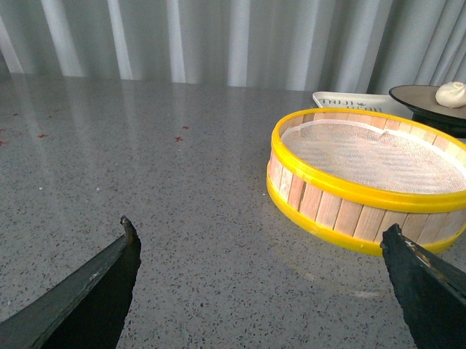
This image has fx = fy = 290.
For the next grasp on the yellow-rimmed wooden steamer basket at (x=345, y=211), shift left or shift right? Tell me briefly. Pretty sure it's right.
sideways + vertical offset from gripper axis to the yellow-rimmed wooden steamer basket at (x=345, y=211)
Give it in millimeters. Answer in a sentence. Move the gripper 91 mm to the right and 87 mm down.
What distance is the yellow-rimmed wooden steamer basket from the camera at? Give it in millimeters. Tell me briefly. The yellow-rimmed wooden steamer basket sits about 258 mm away.
